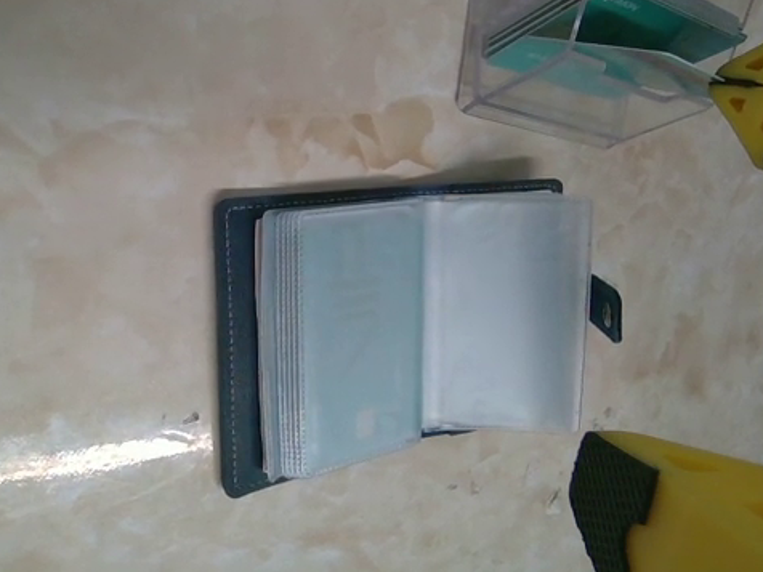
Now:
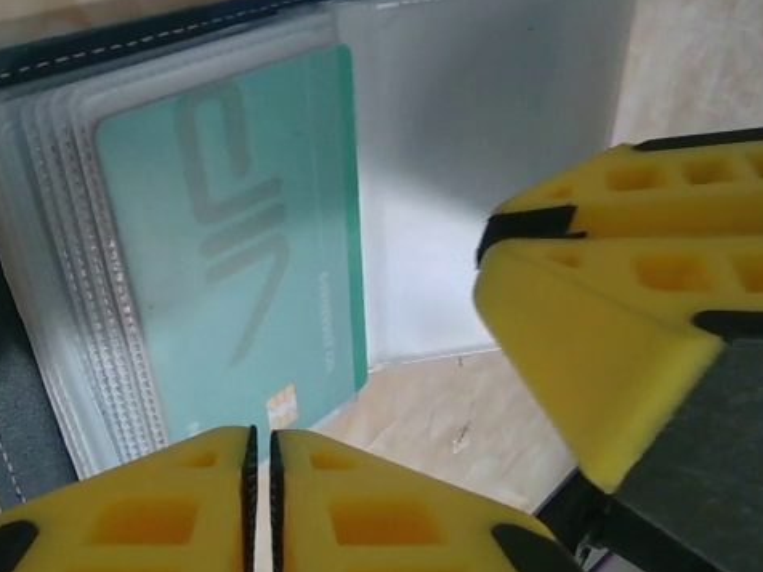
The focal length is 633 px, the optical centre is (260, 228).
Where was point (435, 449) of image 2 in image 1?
[530, 499]
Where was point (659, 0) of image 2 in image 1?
[706, 197]
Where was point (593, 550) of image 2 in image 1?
out of view
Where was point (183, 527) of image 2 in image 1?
on the gripper
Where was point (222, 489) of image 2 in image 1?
on the gripper
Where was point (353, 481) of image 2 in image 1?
on the gripper
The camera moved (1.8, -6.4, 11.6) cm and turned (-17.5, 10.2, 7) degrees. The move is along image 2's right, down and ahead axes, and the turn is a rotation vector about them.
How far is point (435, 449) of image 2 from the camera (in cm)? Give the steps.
Same point in image 1: (530, 499)
Lens distortion: small
With the camera's turn undone = (530, 499) rotated by (17.5, -10.2, -7) degrees = (407, 259)
Shift in y = 259 - 449 = -190 px
Pixels from centre = 259 - 228 = 31 px
Depth = (focal length * move down - pixels from centre * move ahead) / shift = (633 * (-6.4) - 31 * 11.6) / (-190) = (-4051.2 - 359.6) / (-190) = -4410.8 / (-190) = 23.2 cm
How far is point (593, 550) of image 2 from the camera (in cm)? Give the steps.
Same point in image 1: out of view, so can't triangulate
Depth ~ 41.0 cm
